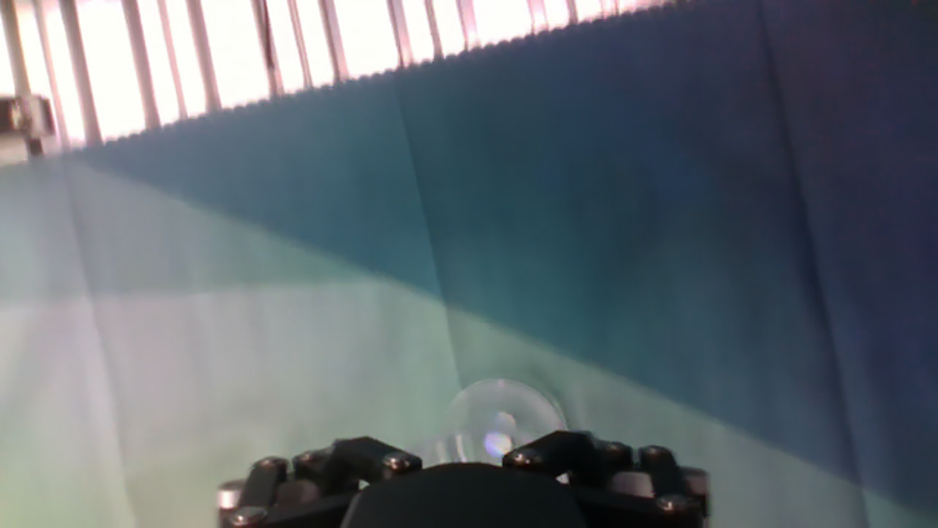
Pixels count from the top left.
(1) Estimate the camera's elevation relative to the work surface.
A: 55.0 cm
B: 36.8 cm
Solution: B
